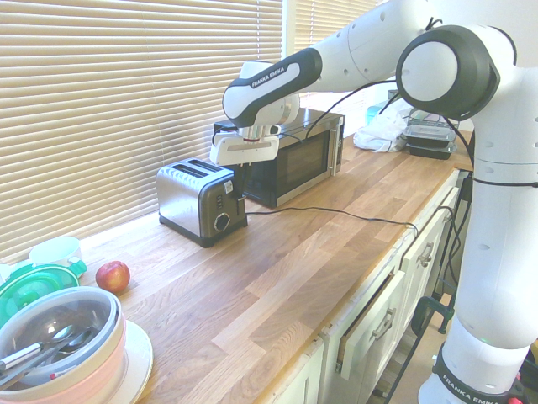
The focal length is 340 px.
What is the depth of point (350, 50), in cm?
54.3
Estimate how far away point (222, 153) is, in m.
0.838
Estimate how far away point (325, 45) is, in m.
0.567
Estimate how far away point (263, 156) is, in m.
0.929
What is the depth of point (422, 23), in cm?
47.6
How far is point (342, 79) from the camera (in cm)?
57.2
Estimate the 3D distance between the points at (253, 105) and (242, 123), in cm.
5.3
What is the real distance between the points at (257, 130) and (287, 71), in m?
0.254
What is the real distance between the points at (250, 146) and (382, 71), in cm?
42.1
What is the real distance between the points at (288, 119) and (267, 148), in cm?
17.0
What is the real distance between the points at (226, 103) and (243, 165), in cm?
23.2
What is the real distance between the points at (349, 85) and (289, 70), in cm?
10.7
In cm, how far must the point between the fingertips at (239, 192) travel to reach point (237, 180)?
4.4
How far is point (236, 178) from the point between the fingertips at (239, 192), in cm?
4.7
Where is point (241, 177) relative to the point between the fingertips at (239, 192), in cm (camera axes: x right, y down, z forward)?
1.0, -4.0, -3.6
